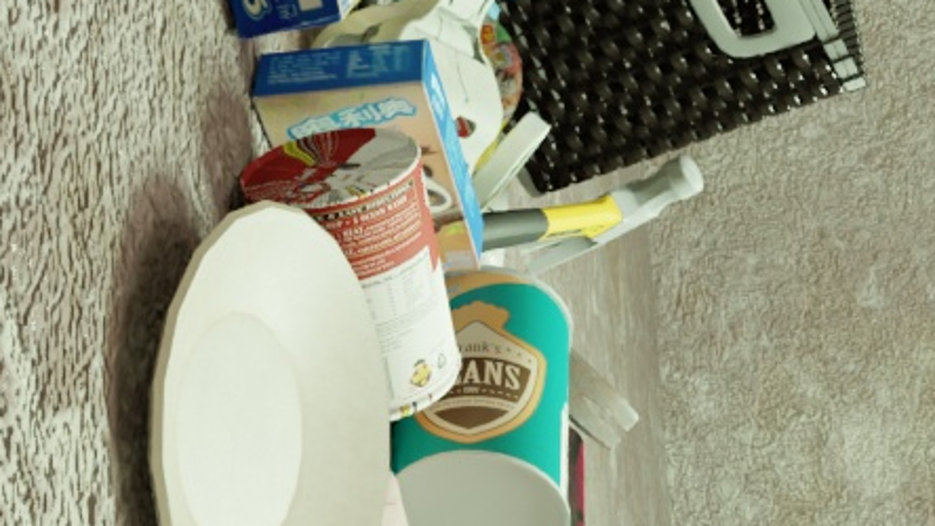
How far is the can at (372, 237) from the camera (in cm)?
91.9
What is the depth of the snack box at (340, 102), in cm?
99.0
